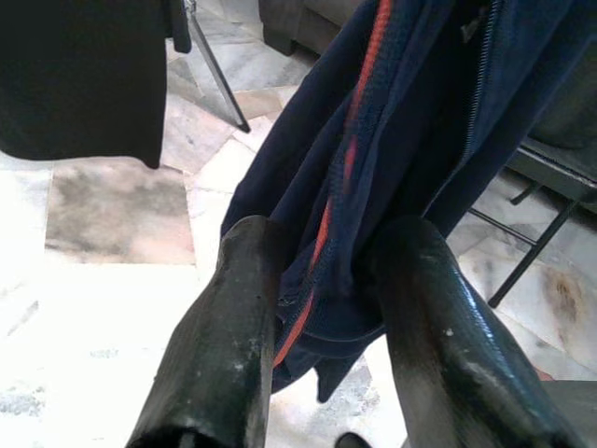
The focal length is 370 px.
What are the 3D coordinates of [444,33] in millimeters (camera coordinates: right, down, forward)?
(30, -39, 74)

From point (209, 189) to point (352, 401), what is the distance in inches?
24.23

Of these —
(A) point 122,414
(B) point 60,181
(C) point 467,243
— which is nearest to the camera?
(A) point 122,414

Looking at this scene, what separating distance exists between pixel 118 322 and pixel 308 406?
0.415 m

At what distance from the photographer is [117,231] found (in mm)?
864

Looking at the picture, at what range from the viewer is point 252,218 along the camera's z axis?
0.088 metres

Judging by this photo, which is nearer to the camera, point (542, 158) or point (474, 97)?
point (474, 97)

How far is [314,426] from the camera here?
70.8cm

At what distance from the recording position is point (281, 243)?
85 mm

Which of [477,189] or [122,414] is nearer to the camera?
[477,189]

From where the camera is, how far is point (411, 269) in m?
0.075

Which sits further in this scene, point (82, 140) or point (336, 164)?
point (82, 140)

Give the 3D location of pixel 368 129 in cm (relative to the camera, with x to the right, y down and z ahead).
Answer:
(1.4, -1.9, 7.2)

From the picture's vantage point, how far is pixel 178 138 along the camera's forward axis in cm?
107.1

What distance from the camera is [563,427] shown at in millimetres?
59

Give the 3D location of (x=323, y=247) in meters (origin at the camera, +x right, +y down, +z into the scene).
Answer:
(0.006, 0.005, 0.086)

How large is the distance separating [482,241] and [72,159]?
1.157 metres

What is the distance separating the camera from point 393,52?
0.067 metres

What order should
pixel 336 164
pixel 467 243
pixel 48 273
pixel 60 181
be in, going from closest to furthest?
pixel 336 164 < pixel 48 273 < pixel 60 181 < pixel 467 243

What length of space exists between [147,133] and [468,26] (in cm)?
87.3

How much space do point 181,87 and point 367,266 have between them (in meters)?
1.261

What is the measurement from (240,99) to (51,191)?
62.6 cm

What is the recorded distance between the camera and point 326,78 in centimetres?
9.4
